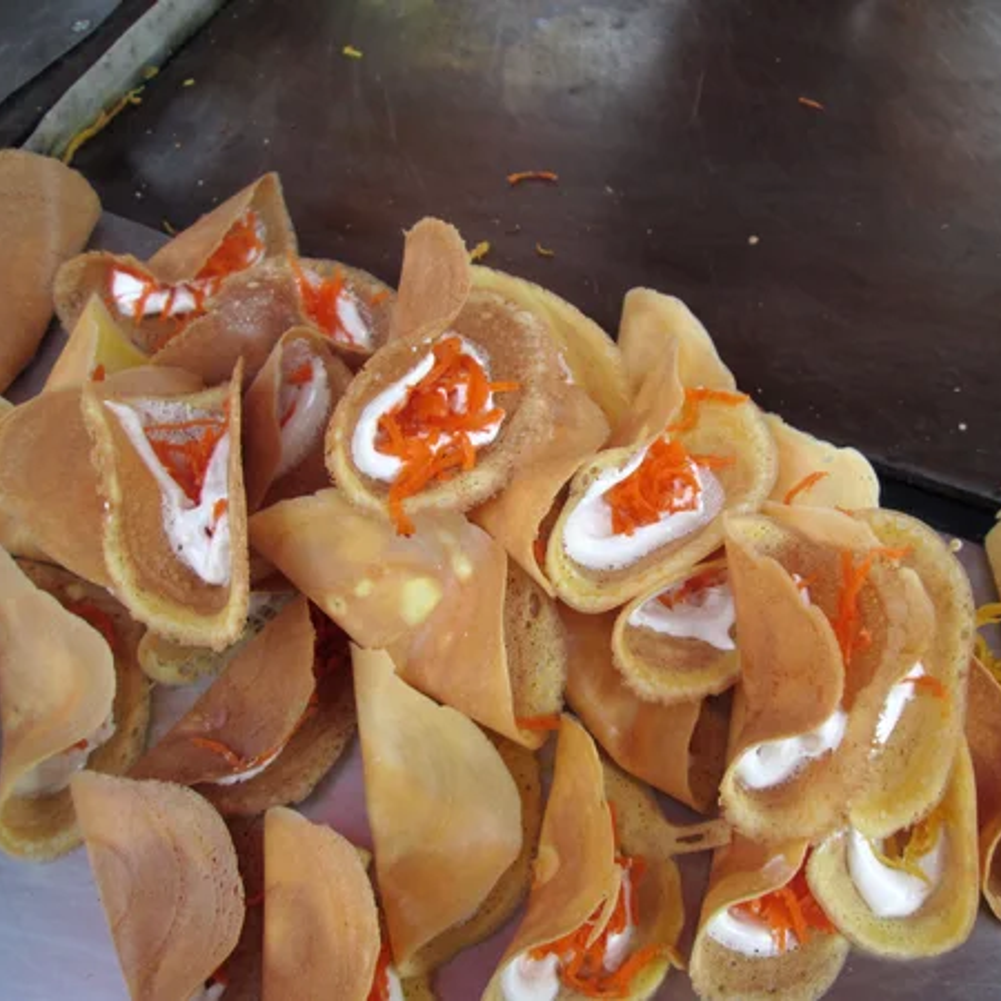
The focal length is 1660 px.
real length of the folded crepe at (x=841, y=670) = 3.0 inches.
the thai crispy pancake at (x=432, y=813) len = 2.9 inches.
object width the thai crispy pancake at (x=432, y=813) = 1.4 inches.
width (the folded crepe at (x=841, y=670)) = 2.0 inches.
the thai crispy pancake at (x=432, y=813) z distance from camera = 16.1 inches.
